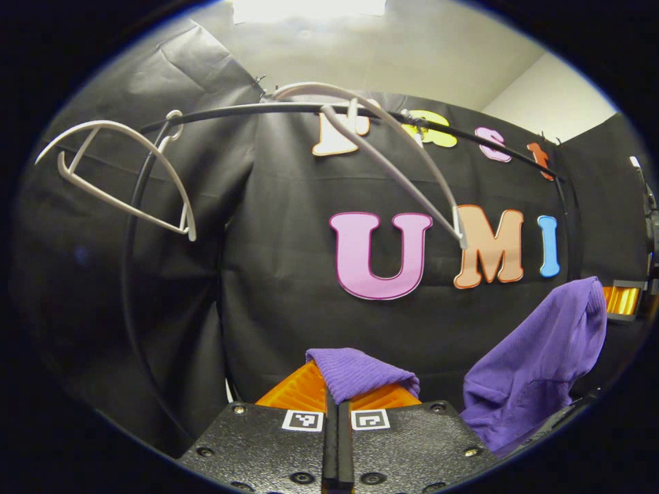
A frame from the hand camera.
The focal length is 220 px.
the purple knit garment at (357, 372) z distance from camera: 0.100m
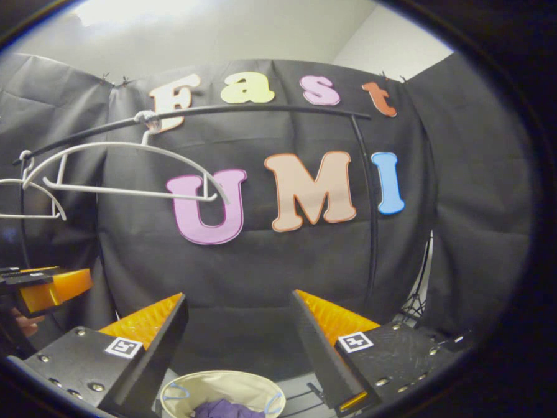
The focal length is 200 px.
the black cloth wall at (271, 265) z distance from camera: 0.731m
